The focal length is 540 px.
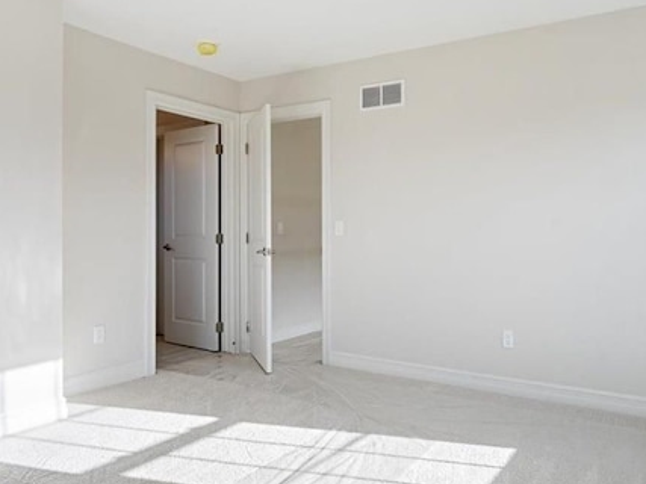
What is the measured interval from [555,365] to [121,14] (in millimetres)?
3569

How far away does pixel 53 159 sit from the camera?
10.9 feet

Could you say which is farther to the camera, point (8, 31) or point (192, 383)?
point (192, 383)

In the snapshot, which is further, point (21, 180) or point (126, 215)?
point (126, 215)

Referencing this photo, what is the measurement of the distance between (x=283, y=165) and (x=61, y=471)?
3674 millimetres

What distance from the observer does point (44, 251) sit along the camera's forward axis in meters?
3.30

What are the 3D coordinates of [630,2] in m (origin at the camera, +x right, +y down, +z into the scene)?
(1.81, -1.41, 3.03)

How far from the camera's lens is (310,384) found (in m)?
3.94

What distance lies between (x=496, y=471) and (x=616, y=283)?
146 cm

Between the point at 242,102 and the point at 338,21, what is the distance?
1736mm

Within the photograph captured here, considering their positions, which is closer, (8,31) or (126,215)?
(8,31)

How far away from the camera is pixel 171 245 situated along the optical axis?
17.9 feet

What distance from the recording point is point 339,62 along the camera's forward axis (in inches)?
172

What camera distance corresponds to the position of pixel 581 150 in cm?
328

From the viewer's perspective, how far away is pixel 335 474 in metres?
2.51

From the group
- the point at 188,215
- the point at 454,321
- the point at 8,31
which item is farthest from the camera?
the point at 188,215

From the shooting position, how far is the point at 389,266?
4.16 metres

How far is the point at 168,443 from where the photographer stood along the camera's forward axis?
292cm

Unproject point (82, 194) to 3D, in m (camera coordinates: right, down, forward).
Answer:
(-1.62, -0.33, 3.86)

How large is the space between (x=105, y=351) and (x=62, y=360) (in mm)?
451

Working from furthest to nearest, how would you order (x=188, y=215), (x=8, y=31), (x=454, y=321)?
(x=188, y=215), (x=454, y=321), (x=8, y=31)

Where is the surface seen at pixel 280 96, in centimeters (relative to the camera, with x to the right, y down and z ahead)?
(-36, -128, 478)

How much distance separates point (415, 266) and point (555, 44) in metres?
1.80
